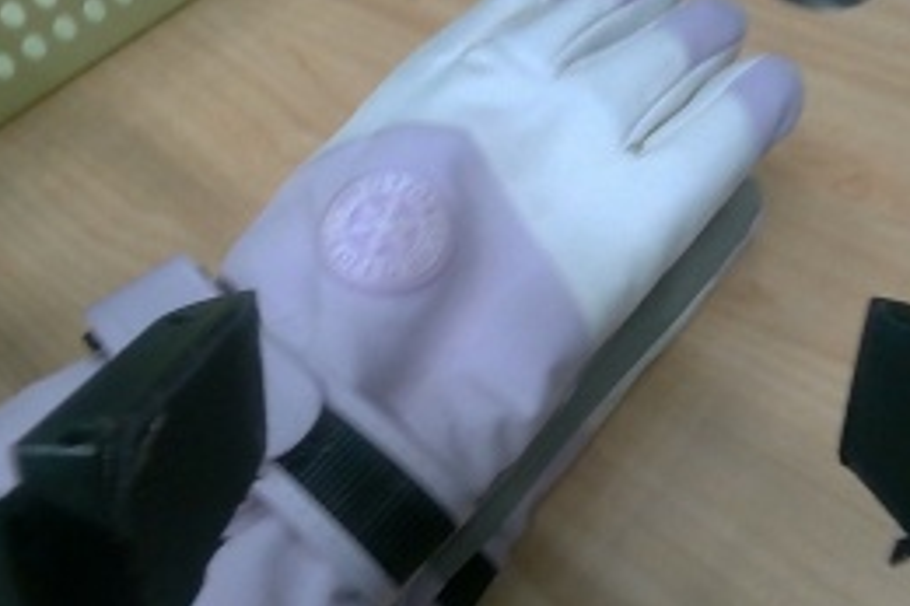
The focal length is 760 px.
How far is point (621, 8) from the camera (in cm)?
21.2
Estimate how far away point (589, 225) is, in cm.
16.9
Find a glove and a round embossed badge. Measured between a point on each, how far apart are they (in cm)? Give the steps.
Glove: pixel (456, 253), depth: about 16.5 cm
Round embossed badge: pixel (383, 225), depth: about 16.3 cm
Difference in the image plane: about 1.7 cm
Depth difference = 16.5 - 16.3 = 0.2 cm
Total distance = sqrt(difference in the image plane^2 + depth difference^2) = sqrt(1.7^2 + 0.2^2) = 1.7 cm
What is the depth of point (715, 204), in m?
0.178
